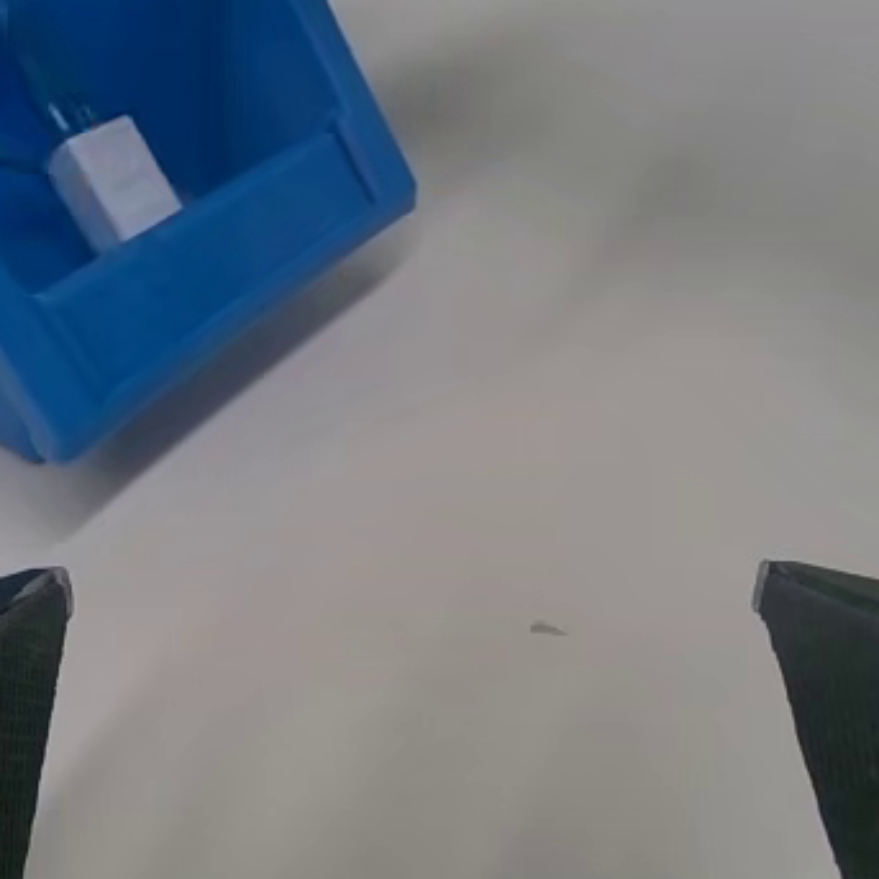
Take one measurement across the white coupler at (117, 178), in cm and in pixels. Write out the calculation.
Real size: about 2.4 cm
Edge pixels: (66, 208), (153, 158)
Apparent size = sqrt((153 - 66)^2 + (208 - 158)^2) = 100 px
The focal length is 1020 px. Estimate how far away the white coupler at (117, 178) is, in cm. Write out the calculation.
Distance from the camera = focal length * real size / apparent size = 1020 * 2.4 / 100 = 24.5 cm
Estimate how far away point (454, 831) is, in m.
0.16
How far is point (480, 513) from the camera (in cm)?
21.4
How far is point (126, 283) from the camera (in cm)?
18.9
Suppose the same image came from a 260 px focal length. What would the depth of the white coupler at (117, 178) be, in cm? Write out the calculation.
Distance from the camera = focal length * real size / apparent size = 260 * 2.4 / 100 = 6.2 cm
